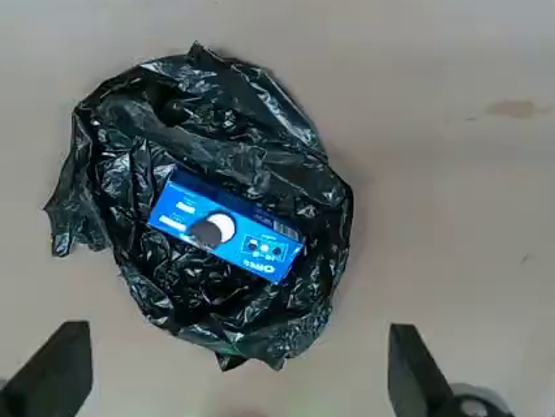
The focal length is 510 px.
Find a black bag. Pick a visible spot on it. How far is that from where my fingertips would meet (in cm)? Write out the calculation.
Where the fingertips would meet: at (242, 331), depth ≈ 15.6 cm
Black bag: at (207, 128), depth ≈ 52.0 cm
Ahead = object depth - fingertip depth = 52.0 - 15.6 = 36.4 cm
Right of the fingertips ≈ -5.5 cm
Down from the fingertips ≈ -9.1 cm
Total distance = sqrt(ahead^2 + right^2 + down^2) = sqrt(36.4^2 + (-5.5)^2 + (-9.1)^2) = 37.9 cm
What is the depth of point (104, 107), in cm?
54.2
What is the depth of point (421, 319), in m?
0.691
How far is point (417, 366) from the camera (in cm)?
11.4
